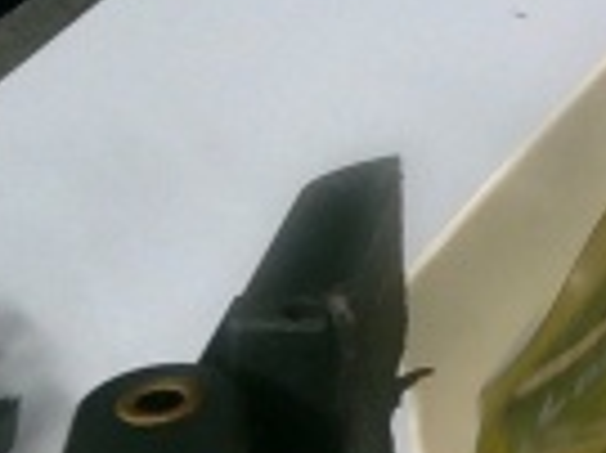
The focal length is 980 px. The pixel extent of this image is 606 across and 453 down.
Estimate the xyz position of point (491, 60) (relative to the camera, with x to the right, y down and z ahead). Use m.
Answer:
(0.078, -0.068, 0.394)

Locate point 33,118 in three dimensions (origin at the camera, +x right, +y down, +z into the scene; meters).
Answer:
(-0.117, -0.049, 0.466)

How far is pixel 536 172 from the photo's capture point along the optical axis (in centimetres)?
26.8

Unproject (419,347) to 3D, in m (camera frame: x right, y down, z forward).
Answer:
(0.032, 0.033, 0.263)

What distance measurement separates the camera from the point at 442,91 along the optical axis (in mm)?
395

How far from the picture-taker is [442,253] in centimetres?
25.6

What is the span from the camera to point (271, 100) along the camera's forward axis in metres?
0.42

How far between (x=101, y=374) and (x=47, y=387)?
0.81 inches

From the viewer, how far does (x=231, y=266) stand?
38.2 centimetres

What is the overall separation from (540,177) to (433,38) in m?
0.16

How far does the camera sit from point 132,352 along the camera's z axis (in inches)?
14.83

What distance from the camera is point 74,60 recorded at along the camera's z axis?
480mm

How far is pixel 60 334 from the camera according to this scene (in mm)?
392

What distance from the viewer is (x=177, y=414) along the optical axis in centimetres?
7.3
